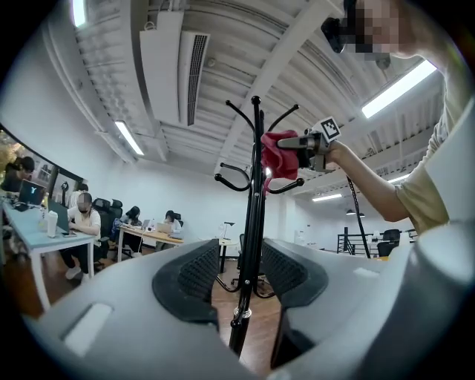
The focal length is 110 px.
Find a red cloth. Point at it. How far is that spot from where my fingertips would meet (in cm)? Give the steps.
Where the fingertips would meet: at (247, 238), depth ≈ 11.0 cm
Red cloth: at (283, 161), depth ≈ 29.6 cm
Forward = object depth − fingertip depth = 29.6 − 11.0 = 18.6 cm
Right of the fingertips ≈ 11.3 cm
Down from the fingertips ≈ -12.5 cm
Total distance = √(forward² + right² + down²) = √(18.6² + 11.3² + (-12.5)²) = 25.1 cm
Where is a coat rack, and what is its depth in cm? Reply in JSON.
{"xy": [256, 198], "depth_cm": 30.8}
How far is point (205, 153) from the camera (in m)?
3.026
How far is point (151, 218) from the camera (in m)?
2.598
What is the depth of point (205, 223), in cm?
312.5
